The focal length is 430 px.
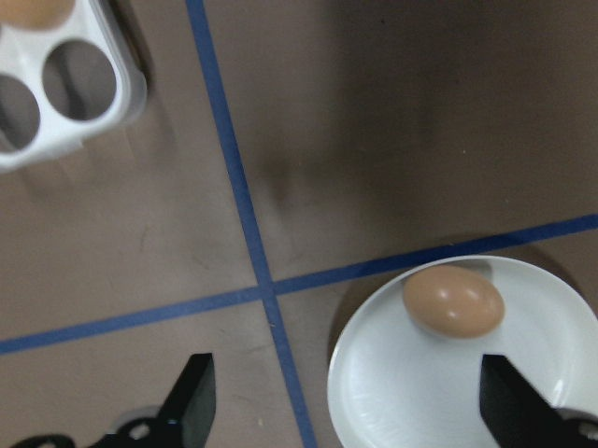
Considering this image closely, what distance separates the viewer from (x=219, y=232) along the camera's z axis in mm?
275

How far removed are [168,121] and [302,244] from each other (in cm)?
11.0

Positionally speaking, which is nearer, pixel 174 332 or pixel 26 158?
pixel 26 158

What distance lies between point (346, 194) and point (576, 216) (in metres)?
0.145

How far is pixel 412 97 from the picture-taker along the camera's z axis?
0.254 meters

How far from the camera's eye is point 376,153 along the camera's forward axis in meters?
0.262

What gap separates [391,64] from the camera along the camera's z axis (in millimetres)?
250

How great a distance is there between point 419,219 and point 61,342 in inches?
9.92

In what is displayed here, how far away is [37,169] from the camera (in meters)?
0.265

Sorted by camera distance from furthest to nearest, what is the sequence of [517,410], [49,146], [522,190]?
[522,190] → [49,146] → [517,410]

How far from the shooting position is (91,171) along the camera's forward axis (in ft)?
0.872

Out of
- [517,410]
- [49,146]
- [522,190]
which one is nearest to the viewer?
[517,410]

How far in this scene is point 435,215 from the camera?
0.271m

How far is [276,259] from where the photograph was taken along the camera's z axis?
0.914 ft

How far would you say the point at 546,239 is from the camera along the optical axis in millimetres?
274

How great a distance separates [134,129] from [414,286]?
192mm

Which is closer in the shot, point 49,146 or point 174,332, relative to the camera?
point 49,146

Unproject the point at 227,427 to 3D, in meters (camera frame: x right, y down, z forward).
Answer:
(-0.054, 0.145, 0.309)

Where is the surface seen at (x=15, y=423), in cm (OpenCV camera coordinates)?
(-20.7, 14.3, 30.9)

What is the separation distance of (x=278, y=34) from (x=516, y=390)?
214 mm

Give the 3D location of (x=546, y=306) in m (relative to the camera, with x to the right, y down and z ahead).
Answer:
(0.155, 0.052, 0.276)

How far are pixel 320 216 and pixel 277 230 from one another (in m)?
0.029

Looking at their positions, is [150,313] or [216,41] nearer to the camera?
[216,41]
